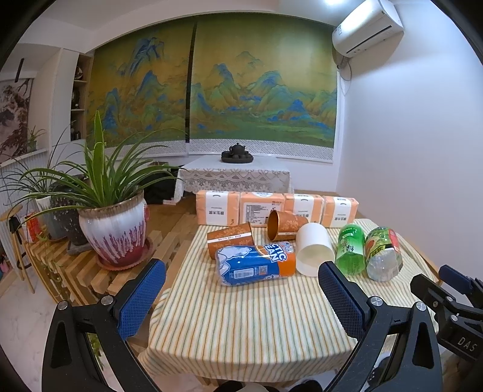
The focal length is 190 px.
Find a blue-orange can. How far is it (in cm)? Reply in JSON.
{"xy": [257, 264], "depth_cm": 27.7}
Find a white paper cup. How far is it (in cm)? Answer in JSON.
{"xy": [314, 248], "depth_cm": 29.8}
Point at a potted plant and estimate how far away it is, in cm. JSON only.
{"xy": [116, 229], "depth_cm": 27.4}
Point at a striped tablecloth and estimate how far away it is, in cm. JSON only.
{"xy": [241, 325], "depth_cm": 22.2}
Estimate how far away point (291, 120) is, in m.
1.648
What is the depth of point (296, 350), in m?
0.180
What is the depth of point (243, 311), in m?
0.247
